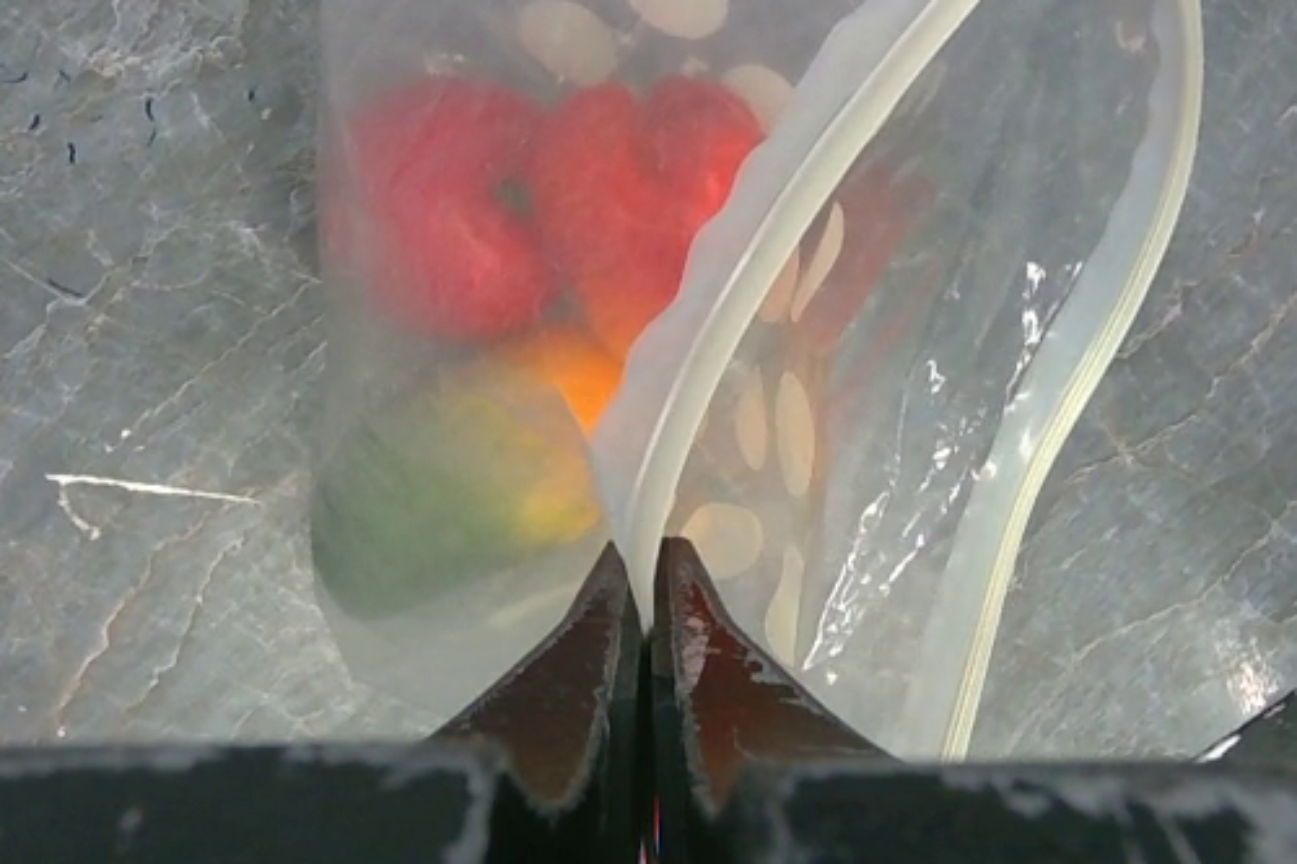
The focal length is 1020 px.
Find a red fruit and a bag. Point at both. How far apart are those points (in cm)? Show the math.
Red fruit: pixel (460, 271), depth ≈ 33.7 cm
Bag: pixel (875, 284), depth ≈ 37.7 cm
Gap in the image plane ≈ 14.6 cm
Depth gap = 37.7 − 33.7 = 4.0 cm
Distance = √(gap in the image plane² + depth gap²) = √(14.6² + 4.0²) = 15.1 cm
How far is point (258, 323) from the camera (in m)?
0.333
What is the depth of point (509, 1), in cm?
33.4
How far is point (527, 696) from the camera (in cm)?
8.9
